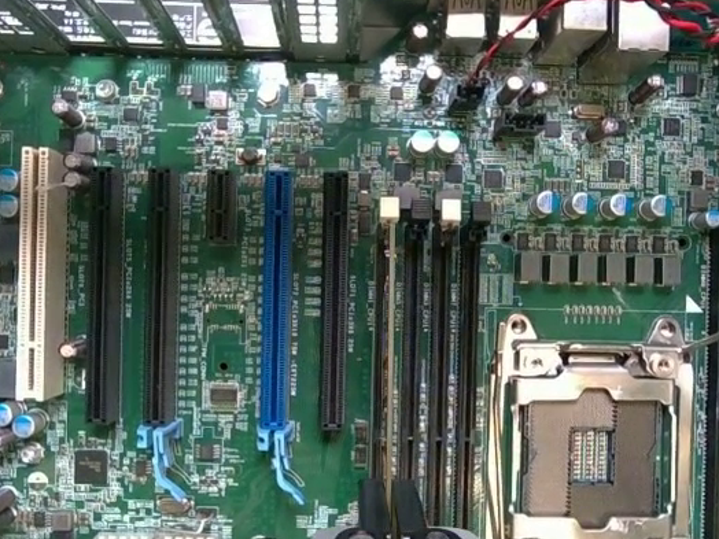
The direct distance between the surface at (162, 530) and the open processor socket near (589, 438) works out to 16.2 centimetres.
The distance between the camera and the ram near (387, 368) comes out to 19.6 centimetres.
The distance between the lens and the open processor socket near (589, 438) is 19.9 centimetres.
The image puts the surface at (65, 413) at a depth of 19.3 centimetres.
